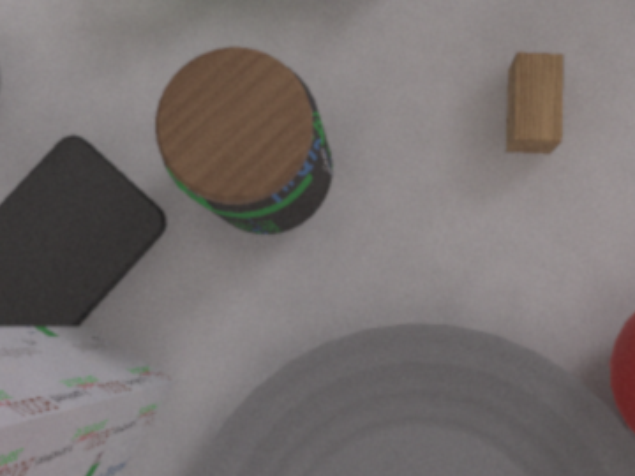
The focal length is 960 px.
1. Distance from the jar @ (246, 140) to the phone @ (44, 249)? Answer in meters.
approx. 0.174 m
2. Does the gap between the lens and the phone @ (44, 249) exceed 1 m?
no
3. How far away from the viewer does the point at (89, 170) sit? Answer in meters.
approx. 0.516 m
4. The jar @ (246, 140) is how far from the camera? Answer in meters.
approx. 0.392 m
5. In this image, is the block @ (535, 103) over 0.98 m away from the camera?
no
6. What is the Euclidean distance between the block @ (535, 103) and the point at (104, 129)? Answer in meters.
approx. 0.232 m
